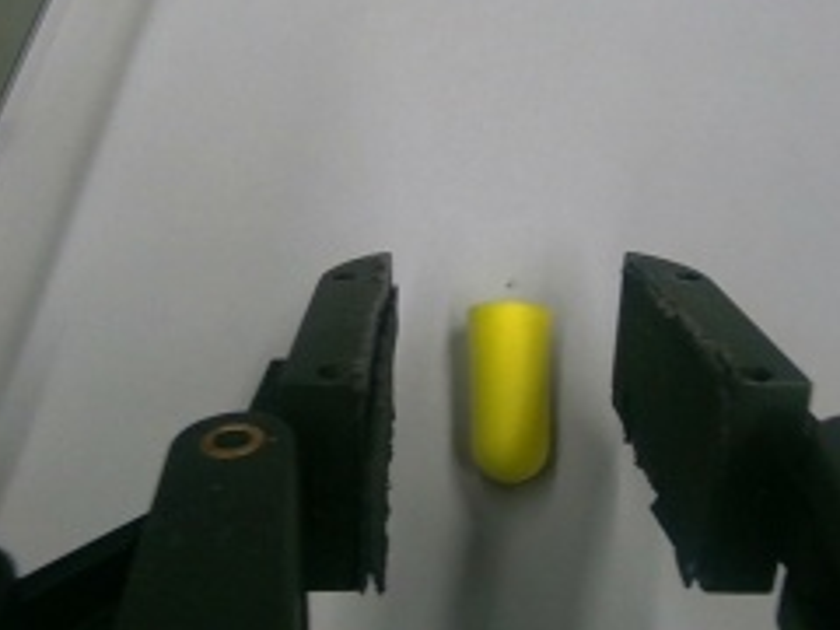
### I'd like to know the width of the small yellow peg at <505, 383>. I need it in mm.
12

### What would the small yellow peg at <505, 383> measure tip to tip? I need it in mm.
26

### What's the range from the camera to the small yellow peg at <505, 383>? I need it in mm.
108

